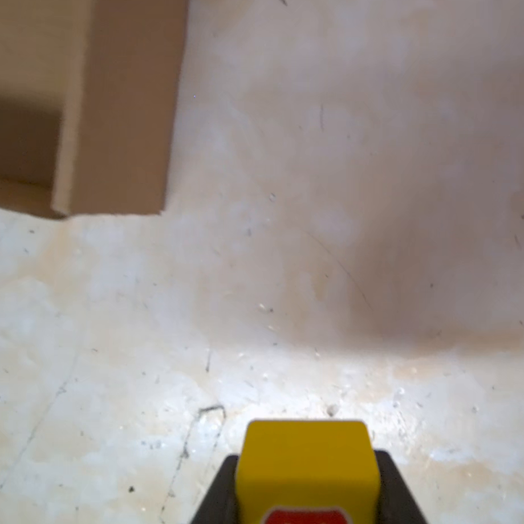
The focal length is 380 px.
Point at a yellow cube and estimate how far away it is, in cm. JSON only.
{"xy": [308, 470], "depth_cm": 7.5}
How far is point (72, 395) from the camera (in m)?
0.16
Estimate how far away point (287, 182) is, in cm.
14.3
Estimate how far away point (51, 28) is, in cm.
14.6
